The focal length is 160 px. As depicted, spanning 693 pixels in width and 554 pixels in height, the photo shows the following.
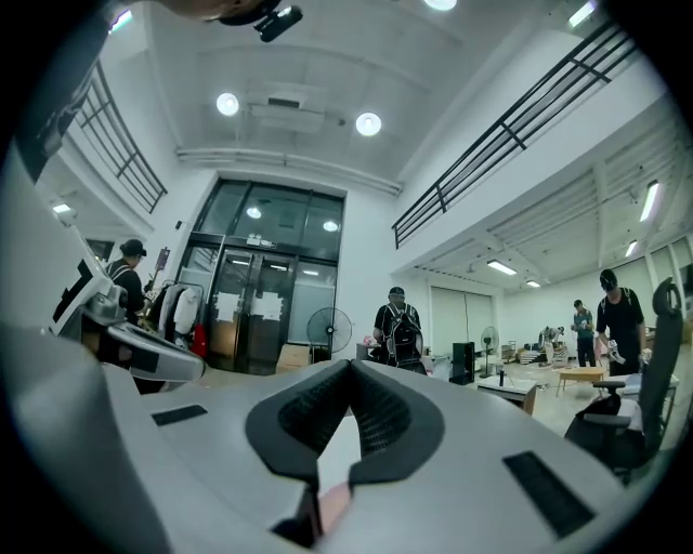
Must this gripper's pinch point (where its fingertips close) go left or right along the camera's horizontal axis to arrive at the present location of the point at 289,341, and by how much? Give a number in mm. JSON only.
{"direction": "left", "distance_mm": 1321}

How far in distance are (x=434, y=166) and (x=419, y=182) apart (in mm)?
595

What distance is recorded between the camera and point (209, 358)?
103.72 inches

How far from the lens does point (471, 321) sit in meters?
4.964

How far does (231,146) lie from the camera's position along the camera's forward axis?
337.1 centimetres

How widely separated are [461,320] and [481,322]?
1244mm

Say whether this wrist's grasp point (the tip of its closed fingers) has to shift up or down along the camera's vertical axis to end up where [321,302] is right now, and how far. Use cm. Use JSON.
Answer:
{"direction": "down", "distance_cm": 45.5}

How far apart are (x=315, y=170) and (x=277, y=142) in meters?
1.659

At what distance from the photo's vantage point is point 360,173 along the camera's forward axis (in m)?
4.127

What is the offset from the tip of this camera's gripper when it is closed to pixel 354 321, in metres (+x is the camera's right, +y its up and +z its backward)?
(0.083, -0.858, -3.424)

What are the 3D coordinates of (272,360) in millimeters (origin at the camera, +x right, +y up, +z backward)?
(-1663, -1698, -3063)

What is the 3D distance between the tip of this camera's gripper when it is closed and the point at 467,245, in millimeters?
3727

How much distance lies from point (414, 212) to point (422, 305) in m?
2.447

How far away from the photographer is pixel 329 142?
13.017 feet

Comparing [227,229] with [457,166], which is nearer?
[457,166]

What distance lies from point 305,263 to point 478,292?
6.068 metres

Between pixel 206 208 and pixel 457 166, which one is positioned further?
pixel 206 208

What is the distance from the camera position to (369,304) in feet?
12.291

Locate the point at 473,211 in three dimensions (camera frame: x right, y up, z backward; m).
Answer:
(1.743, 0.984, -1.913)

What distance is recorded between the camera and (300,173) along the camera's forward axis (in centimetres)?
404.4

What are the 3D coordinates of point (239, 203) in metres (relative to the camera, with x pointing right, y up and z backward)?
(-2.967, 2.045, -3.645)

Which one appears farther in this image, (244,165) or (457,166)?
(244,165)

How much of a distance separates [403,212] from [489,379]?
13.703 feet

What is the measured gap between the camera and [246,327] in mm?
3060

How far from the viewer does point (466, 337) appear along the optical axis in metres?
4.720
